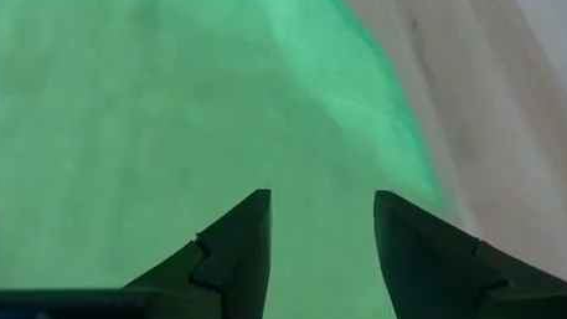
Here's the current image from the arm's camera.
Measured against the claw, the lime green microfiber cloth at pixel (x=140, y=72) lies left.
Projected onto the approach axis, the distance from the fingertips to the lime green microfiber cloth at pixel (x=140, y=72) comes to 12.5 centimetres.
